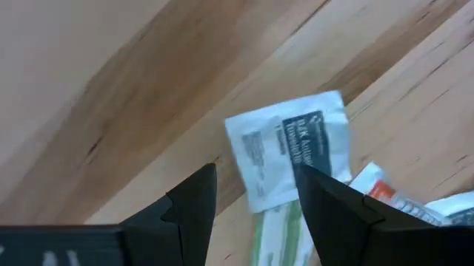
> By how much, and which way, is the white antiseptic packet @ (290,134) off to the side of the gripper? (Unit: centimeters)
Right 1.5 centimeters.
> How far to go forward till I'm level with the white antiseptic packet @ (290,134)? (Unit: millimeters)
13 millimeters.
